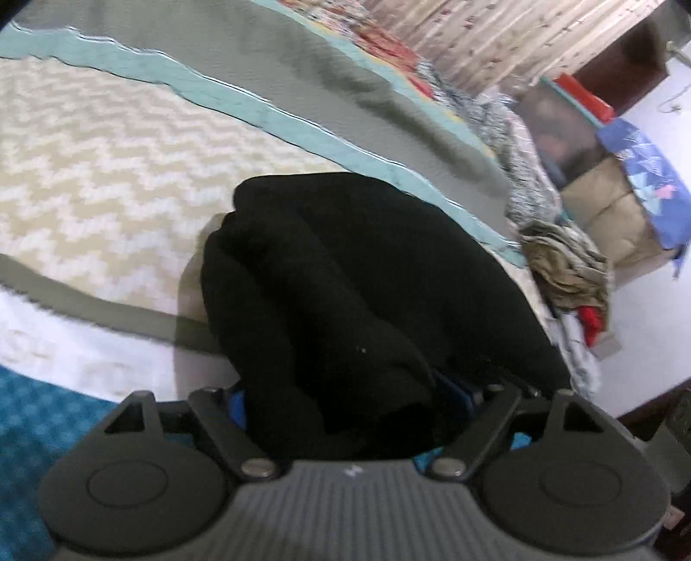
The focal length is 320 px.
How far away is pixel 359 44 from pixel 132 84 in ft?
1.837

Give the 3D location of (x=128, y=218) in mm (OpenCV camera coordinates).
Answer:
(-152, -53, 173)

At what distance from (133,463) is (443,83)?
1.314m

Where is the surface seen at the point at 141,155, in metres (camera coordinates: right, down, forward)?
(-0.172, -0.115, 0.200)

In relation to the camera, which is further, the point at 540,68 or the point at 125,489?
the point at 540,68

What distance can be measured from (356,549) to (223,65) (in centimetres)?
52.6

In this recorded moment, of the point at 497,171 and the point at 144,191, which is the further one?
the point at 497,171

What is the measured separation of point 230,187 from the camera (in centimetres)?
25.4

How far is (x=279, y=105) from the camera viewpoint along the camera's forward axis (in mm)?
393

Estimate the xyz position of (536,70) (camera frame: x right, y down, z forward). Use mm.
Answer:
(890, -1106, 1089)

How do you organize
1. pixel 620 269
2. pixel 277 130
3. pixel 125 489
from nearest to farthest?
pixel 125 489, pixel 277 130, pixel 620 269

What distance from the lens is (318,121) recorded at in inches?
17.13

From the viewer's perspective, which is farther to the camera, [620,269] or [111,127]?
[620,269]

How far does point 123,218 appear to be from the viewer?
170 millimetres

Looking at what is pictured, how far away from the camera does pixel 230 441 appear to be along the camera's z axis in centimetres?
6.6

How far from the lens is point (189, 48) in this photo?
1.032ft

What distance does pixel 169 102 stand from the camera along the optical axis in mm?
252

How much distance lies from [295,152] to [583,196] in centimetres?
97.2

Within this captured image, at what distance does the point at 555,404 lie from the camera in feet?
0.252

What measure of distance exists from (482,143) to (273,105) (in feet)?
2.056

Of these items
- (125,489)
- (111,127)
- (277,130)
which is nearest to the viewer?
(125,489)

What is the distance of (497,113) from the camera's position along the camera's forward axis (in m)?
1.060

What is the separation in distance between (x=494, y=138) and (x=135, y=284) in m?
1.210
